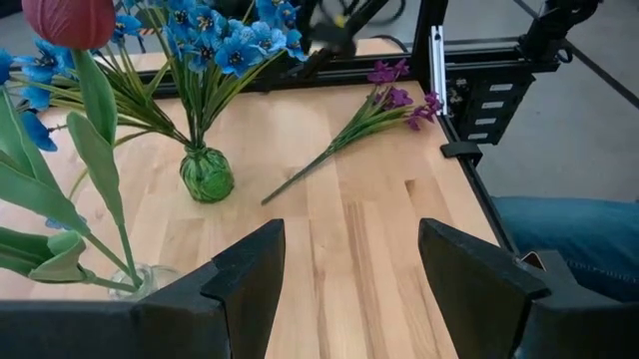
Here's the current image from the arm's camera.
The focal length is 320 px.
**Question:** Seen from the camera, does reaching the stem located at x=331, y=150 from its right put the hand between the green vase located at x=205, y=169 and the stem located at x=331, y=150?
**Answer:** No.

**Question:** A lid slides in horizontally and hides the stem located at x=331, y=150 only after hiding the dark red tulip located at x=74, y=23. From which side of the image does it enter: right or left?
**Answer:** Left.

**Question:** Assuming identical actual sizes, which would cover fewer pixels: the dark red tulip located at x=74, y=23 or the green vase located at x=205, y=169?
**Answer:** The green vase.

**Question:** Which side should I shove the green vase located at x=205, y=169 from, left or right, so it slides out of the frame across the more distant side edge?
**Answer:** Left.

**Question:** Seen from the wrist camera, should the robot steer its gripper right or left to approach the dark red tulip located at x=74, y=23?
**Answer:** Left.

